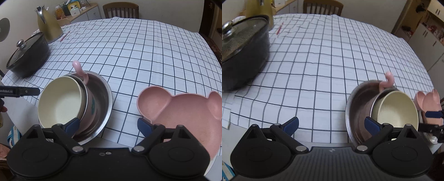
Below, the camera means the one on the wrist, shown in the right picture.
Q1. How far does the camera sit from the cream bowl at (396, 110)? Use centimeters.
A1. 18.8 centimeters

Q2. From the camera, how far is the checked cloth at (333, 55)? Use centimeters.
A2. 33.3 centimeters

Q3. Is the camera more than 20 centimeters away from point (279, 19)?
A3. yes

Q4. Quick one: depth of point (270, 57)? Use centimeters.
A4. 29.0 centimeters

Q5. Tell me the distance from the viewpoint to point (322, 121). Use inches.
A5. 8.7 inches

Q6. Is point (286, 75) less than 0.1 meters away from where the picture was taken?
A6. no

